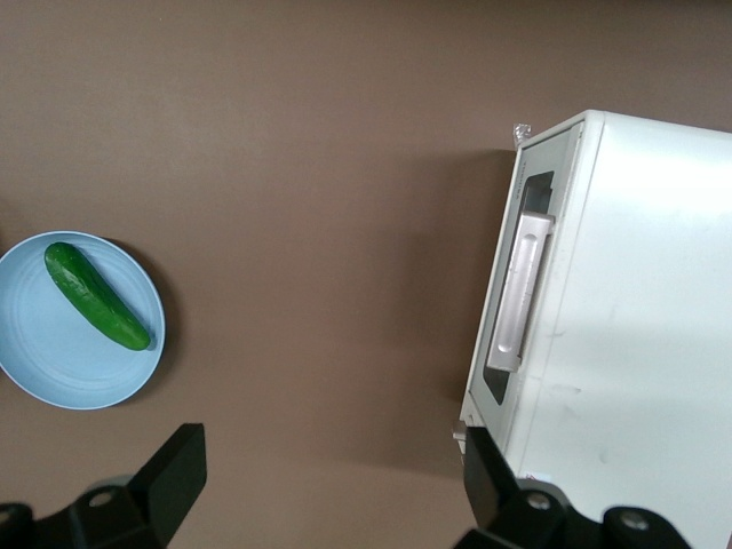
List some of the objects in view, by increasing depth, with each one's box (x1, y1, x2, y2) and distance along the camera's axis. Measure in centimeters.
white toaster oven: [460, 111, 732, 549], 34.9 cm
green cucumber: [45, 242, 151, 351], 51.2 cm
light blue plate: [0, 231, 165, 409], 56.3 cm

